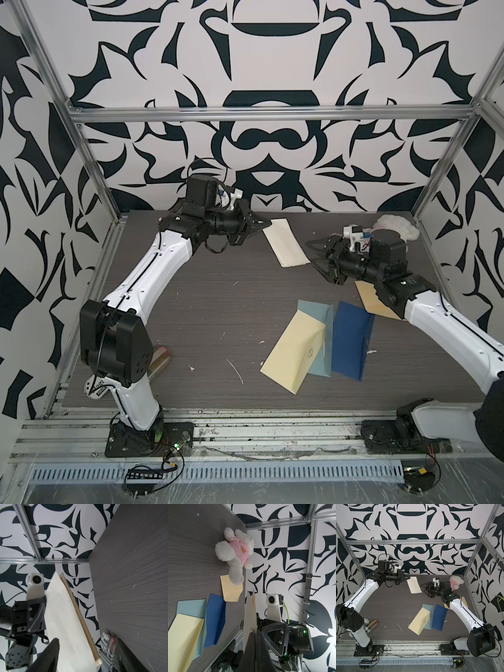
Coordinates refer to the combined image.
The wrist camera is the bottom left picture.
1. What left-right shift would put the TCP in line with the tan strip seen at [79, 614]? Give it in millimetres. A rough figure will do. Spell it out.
Left by twelve millimetres
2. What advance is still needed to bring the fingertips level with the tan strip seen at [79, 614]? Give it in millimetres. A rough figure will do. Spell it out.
Thirty-three millimetres
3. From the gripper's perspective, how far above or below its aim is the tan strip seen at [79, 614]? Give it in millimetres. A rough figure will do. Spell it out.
Up by five millimetres
